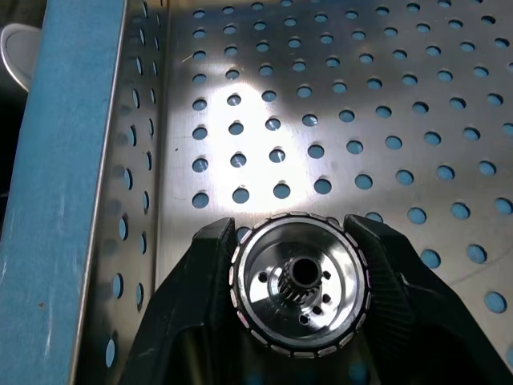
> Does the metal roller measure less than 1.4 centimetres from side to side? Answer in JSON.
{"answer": false}
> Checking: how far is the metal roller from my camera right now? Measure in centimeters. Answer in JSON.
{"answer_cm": 7.7}
